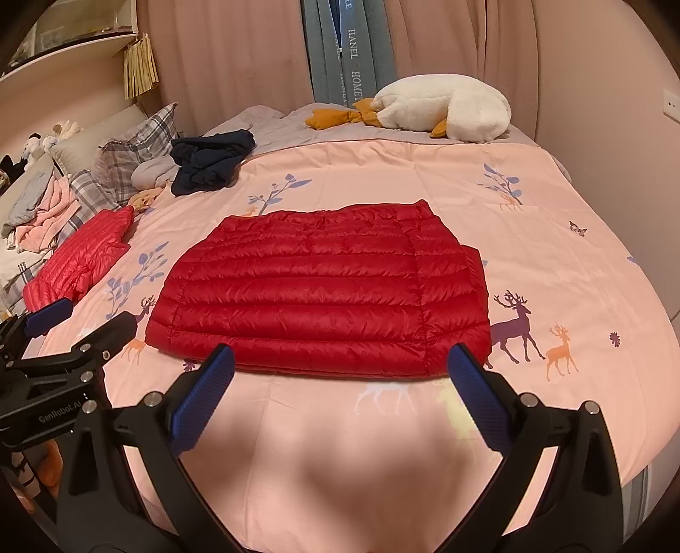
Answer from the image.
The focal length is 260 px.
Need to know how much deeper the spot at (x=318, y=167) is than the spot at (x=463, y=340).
48.8 cm
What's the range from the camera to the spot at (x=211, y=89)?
114.4 cm
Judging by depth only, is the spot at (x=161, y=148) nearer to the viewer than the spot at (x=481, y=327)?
No
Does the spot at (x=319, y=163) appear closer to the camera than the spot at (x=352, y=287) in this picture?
No
